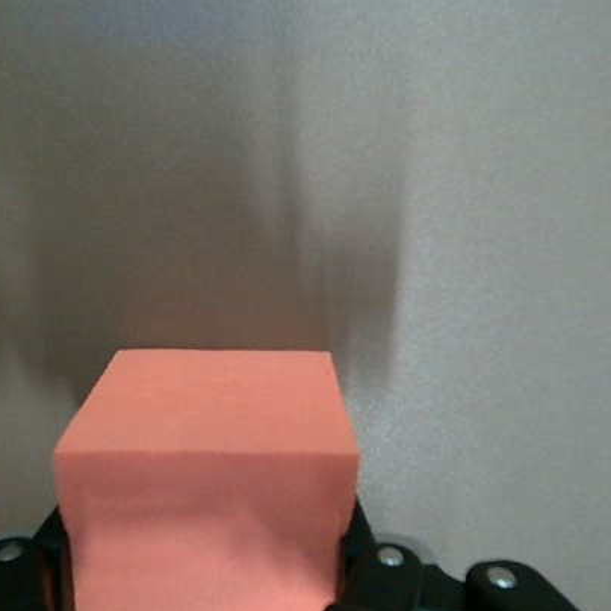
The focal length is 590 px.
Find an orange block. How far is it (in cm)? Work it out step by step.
Pixel: (206, 465)
Edge pixels: (59, 501), (354, 501)
Size in the image = 354 - 59 = 295 px
Real size ~ 5.9 cm
Distance from the camera = focal length * real size / size in the image = 590 * 5.9 / 295 = 11.8 cm
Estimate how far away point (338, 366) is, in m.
0.172
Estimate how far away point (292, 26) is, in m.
0.149
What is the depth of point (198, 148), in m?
0.157
